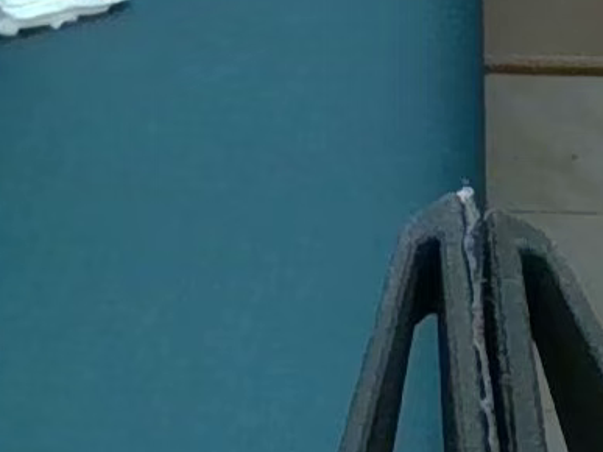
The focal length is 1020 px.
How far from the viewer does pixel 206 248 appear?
2.501ft

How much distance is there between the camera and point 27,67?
0.946 m

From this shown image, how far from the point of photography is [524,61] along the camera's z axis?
173.4cm

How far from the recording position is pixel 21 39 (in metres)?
0.979

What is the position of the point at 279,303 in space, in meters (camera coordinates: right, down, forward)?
(-0.014, 0.055, 0.717)

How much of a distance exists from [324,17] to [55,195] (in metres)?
0.309

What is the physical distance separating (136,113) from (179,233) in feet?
0.511

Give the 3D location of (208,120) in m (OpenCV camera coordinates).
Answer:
(-0.076, -0.087, 0.871)

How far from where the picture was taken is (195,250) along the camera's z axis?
763mm

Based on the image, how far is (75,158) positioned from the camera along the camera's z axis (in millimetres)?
850

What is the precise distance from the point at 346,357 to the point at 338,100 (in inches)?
10.83

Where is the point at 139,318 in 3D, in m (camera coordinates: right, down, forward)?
(-0.111, 0.065, 0.721)

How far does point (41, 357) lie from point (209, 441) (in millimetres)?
142

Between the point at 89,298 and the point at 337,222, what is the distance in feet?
0.619

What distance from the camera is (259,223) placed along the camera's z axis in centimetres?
77.6

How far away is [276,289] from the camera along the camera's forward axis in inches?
28.63

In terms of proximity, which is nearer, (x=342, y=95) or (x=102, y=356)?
(x=102, y=356)

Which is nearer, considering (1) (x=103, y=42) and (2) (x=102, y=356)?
(2) (x=102, y=356)

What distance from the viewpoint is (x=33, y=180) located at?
83.6 cm

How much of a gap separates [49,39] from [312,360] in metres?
0.461
